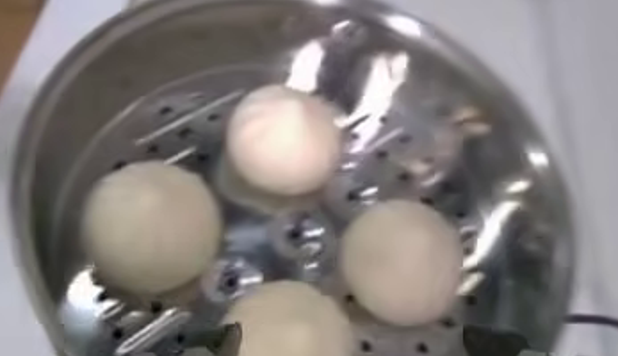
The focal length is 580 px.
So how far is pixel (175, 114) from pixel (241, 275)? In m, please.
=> 0.127 m
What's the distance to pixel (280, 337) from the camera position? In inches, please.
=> 10.9 in
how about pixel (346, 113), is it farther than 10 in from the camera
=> Yes
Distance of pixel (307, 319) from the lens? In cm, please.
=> 28.5 cm
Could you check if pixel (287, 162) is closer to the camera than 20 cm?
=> No
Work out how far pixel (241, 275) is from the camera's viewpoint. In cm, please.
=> 35.1 cm
